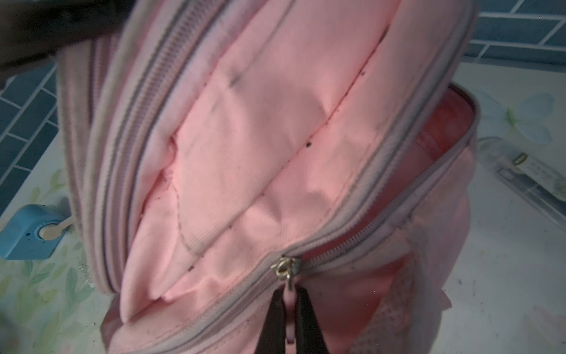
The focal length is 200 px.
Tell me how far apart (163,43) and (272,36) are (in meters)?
0.035

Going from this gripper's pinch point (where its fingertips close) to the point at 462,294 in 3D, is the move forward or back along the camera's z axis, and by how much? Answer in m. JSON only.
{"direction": "forward", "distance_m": 0.150}

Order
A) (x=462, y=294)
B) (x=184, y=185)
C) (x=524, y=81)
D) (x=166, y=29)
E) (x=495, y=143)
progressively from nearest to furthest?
(x=166, y=29) → (x=184, y=185) → (x=462, y=294) → (x=495, y=143) → (x=524, y=81)

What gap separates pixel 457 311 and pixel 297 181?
0.976 ft

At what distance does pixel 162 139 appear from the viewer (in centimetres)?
7.6

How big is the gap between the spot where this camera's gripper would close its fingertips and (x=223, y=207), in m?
0.051

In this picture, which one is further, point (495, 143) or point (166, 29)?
point (495, 143)

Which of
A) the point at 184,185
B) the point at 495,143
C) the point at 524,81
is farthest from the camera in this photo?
the point at 524,81

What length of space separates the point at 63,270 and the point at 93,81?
498mm

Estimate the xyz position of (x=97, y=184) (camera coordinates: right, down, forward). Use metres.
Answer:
(-0.079, 0.000, 0.082)

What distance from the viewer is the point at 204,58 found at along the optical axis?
0.065m

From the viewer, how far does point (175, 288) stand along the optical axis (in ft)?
0.329

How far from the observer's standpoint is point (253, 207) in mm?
80

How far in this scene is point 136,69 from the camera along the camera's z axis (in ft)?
0.217

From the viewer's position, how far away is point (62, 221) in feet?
1.243

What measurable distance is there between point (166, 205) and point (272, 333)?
67 millimetres

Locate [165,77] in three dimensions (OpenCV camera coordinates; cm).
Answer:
(-4.1, -3.4, 6.7)

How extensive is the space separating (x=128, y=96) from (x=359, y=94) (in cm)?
7.9

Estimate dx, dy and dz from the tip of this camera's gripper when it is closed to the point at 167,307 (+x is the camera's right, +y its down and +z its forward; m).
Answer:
(-0.060, 0.007, 0.006)

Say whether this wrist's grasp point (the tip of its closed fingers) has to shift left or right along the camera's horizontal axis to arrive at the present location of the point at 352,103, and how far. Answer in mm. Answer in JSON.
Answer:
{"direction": "right", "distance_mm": 23}

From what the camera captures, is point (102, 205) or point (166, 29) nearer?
point (166, 29)

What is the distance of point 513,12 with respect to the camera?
0.288 m

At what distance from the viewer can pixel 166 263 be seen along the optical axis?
9.9cm

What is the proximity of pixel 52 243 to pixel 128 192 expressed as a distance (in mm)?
495

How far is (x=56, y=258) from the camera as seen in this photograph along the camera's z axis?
0.384 m

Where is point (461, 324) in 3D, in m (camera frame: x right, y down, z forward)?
(0.207, 0.155, 0.236)

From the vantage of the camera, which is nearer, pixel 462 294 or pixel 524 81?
pixel 462 294
